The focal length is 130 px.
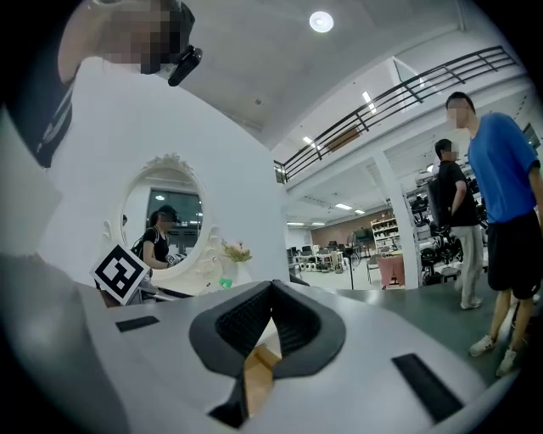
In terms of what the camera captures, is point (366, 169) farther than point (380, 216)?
No

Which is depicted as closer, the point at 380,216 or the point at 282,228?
the point at 282,228

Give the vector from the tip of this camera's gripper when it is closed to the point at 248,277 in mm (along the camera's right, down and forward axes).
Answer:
(-126, 278, 560)

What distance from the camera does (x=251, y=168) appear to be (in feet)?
3.434

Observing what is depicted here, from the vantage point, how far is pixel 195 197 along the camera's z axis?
73.9cm

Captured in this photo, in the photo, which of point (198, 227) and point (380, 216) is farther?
point (380, 216)

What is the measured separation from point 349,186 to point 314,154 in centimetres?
137.0

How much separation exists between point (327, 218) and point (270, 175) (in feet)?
15.138

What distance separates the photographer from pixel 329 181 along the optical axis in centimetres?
283.6

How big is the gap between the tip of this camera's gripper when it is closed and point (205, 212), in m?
0.704

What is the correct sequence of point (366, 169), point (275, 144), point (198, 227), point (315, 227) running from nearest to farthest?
point (198, 227)
point (366, 169)
point (275, 144)
point (315, 227)

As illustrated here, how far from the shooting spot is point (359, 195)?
383.1 cm

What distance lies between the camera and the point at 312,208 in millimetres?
4372

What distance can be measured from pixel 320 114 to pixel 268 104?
1.682 m

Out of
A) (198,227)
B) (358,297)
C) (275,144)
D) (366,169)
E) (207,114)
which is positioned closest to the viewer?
(198,227)

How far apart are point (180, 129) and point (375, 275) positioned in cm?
442.1

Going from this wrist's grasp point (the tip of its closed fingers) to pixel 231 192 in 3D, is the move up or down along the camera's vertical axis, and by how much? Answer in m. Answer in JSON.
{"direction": "up", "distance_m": 0.224}

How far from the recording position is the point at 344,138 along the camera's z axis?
2390 mm

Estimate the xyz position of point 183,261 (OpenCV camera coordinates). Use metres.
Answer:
(-0.454, 0.224, 0.563)

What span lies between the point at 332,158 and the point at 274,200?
6.843 ft

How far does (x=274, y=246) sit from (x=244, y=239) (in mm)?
267

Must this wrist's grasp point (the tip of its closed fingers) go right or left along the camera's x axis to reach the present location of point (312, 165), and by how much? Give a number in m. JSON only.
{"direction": "right", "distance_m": 0.955}

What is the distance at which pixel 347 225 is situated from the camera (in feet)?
16.505

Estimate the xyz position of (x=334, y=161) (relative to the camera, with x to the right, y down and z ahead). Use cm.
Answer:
(129.2, -117.0, 238.1)

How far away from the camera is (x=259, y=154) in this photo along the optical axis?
116.9cm

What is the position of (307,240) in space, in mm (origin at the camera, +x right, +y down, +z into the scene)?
(1447, 924, 5116)

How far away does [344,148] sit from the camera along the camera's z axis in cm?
216.6
